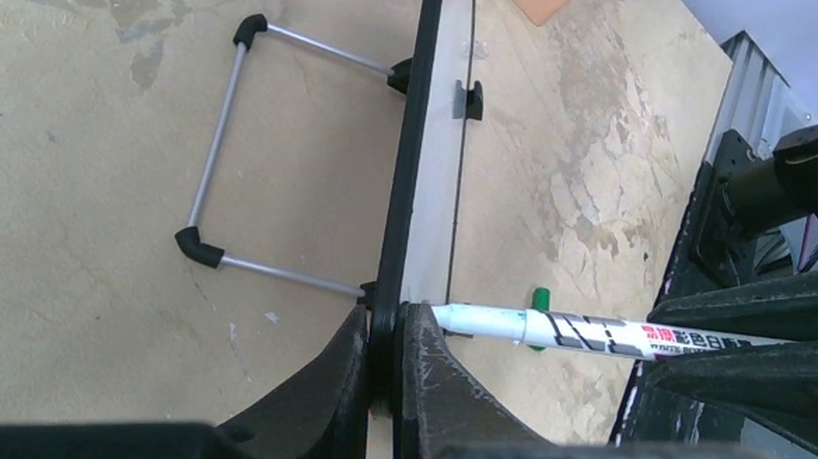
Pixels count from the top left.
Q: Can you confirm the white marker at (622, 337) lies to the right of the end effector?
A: Yep.
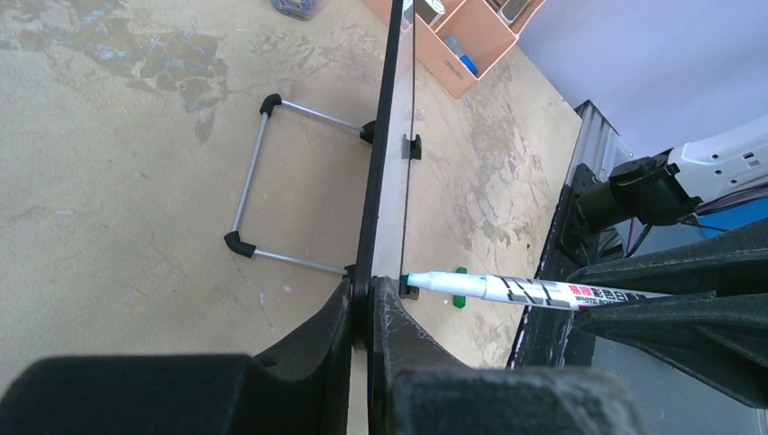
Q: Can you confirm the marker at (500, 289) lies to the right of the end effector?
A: Yep.
